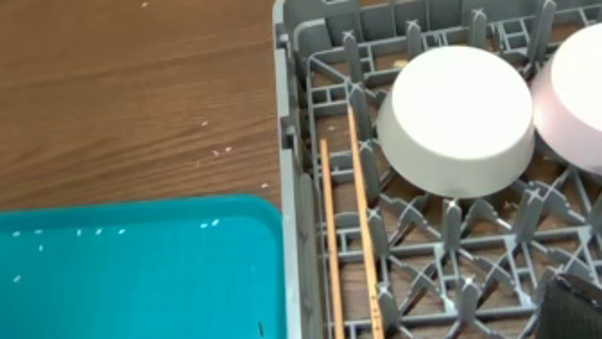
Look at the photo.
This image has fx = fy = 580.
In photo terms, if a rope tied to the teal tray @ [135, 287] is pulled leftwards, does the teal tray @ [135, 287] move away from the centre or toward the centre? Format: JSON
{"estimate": "away from the centre"}
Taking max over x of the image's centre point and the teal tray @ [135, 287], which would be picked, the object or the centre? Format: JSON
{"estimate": "the centre"}
